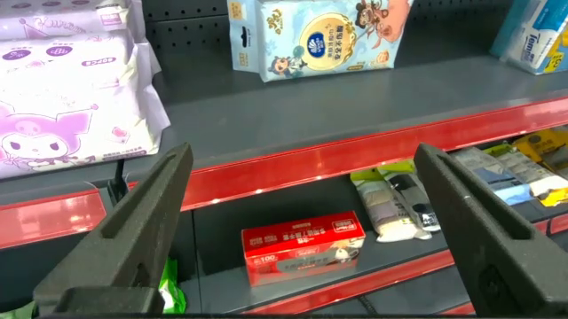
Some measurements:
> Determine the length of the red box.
roughly 23.8 cm
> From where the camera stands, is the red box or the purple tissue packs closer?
the purple tissue packs
